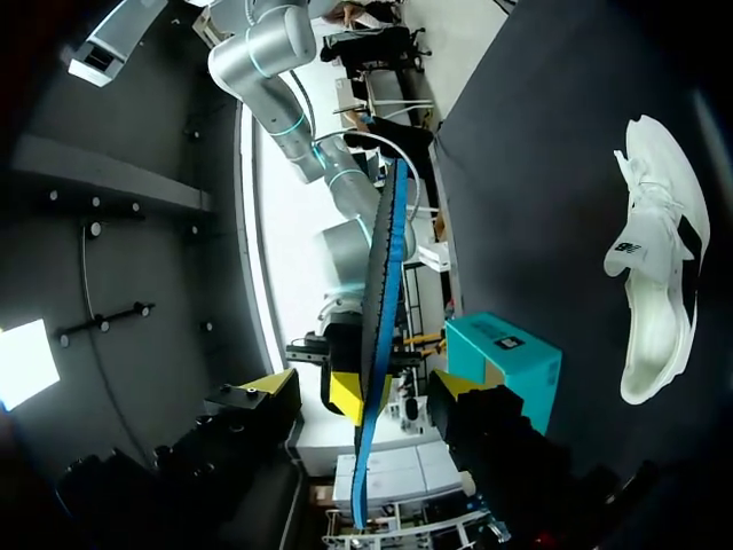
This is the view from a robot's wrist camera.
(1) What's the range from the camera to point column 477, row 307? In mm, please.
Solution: 753 mm
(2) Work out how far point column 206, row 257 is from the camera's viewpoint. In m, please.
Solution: 2.786 m
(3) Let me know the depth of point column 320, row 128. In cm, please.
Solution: 293.2 cm
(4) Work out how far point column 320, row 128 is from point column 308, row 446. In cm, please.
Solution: 455.6 cm
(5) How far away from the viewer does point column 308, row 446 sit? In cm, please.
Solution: 283.5 cm
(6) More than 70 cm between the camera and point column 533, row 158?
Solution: no
